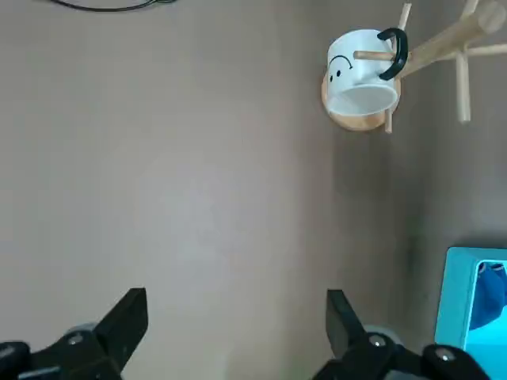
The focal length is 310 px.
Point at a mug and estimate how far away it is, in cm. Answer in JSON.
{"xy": [361, 89], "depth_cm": 40.7}
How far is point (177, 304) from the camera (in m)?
0.661
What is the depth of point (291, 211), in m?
0.633
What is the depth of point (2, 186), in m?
0.624
